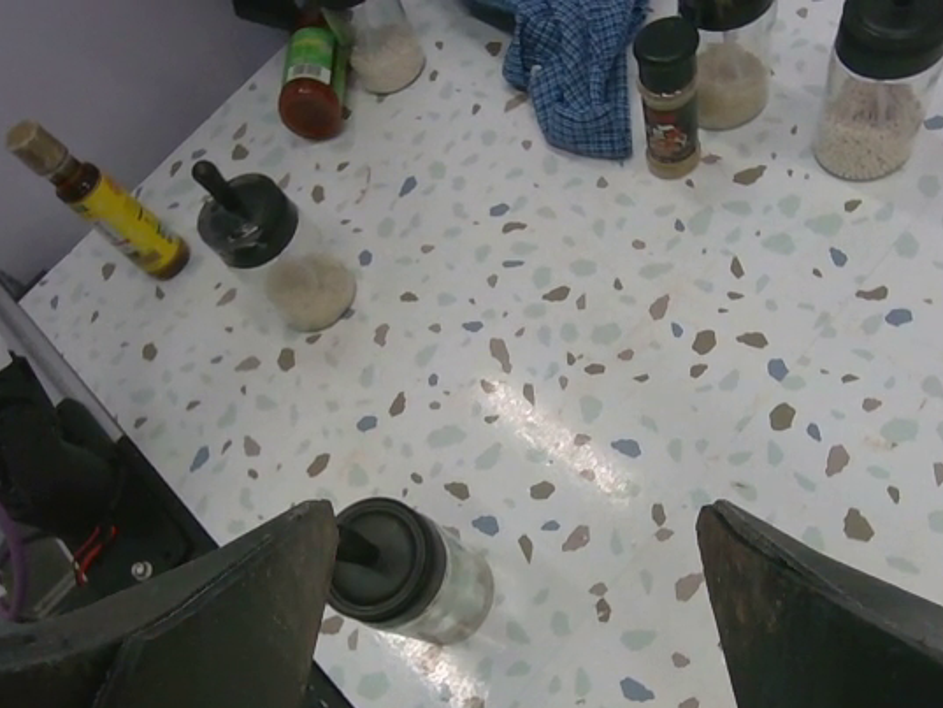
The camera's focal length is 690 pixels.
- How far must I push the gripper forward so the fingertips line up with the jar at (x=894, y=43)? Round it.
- About 33 cm.
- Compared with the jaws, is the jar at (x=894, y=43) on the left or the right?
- Right.
